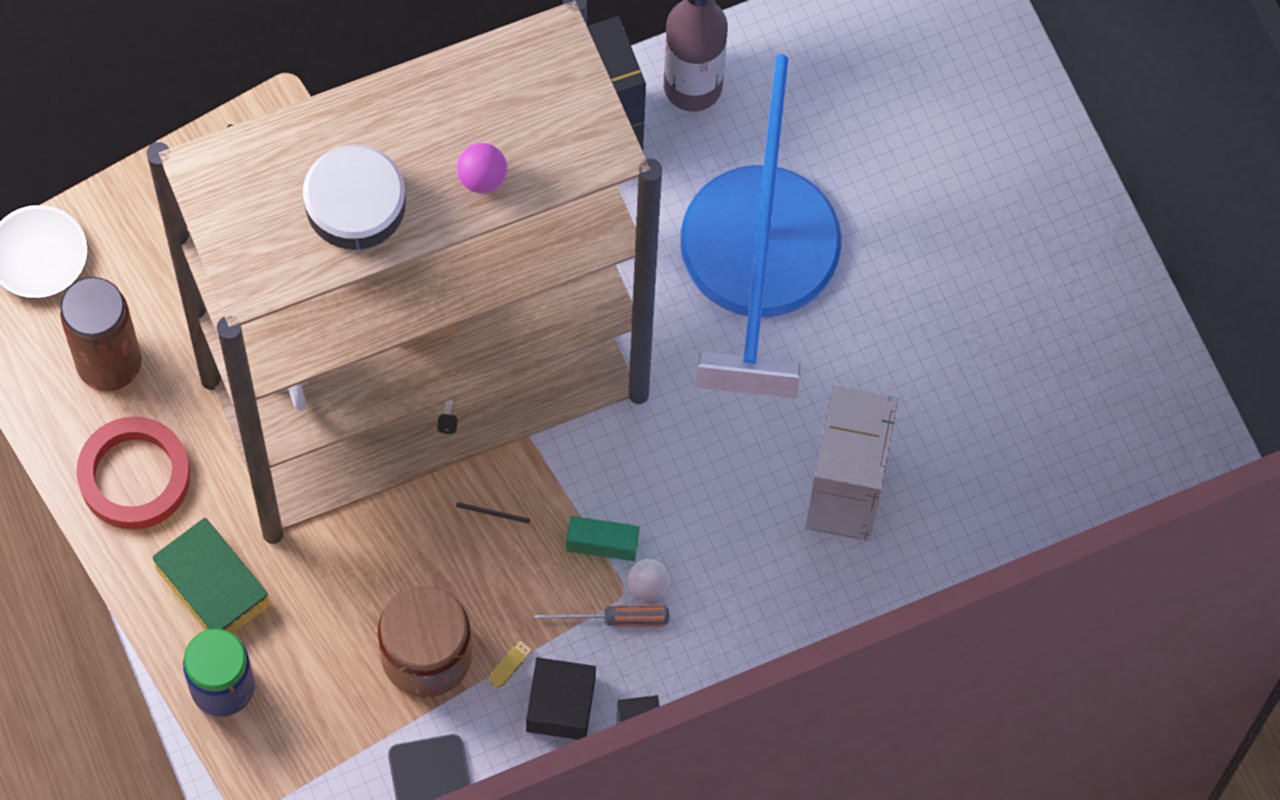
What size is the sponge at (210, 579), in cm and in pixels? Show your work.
Physical span ≈ 10.5 cm
Opposite edges: (177, 538), (245, 622)
Apparent span = sqrt((245 - 177)^2 + (622 - 538)^2) = 108 px
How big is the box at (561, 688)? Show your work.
Physical span ≈ 7.1 cm
Opposite edges: (555, 736), (566, 661)
Apparent span = sqrt((566 - 555)^2 + (736 - 661)^2) = 76 px
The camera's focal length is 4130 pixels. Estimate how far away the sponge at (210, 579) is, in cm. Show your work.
Depth = focal length * physical span / apparent span = 4130 * 10.5 / 108 = 401.5 cm
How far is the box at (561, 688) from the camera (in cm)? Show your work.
Depth = focal length * physical span / apparent span = 4130 * 7.1 / 76 = 385.8 cm
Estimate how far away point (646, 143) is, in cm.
412.7
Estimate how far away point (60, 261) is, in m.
4.068
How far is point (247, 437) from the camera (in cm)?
368.5
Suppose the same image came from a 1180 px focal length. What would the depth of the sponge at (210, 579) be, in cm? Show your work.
Depth = focal length * physical span / apparent span = 1180 * 10.5 / 108 = 114.7 cm
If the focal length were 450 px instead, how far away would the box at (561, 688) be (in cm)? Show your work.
Depth = focal length * physical span / apparent span = 450 * 7.1 / 76 = 42.0 cm
